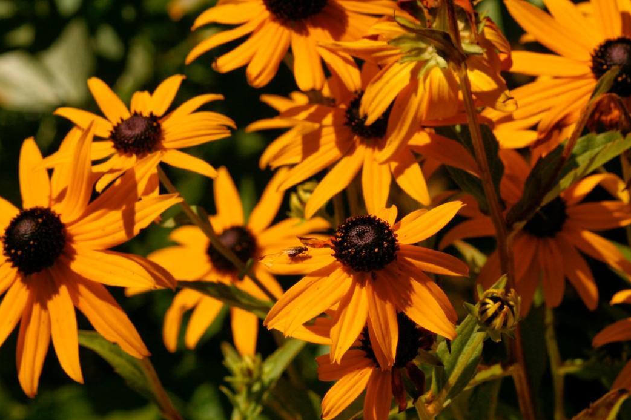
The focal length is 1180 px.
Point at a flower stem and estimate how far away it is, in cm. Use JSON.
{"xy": [211, 234], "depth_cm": 41.8}
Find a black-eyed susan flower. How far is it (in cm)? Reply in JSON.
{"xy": [350, 146], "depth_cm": 41.6}
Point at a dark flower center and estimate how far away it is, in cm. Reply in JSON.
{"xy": [404, 342], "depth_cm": 35.9}
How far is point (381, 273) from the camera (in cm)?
36.1
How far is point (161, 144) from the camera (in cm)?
42.1
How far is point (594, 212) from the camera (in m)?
0.43
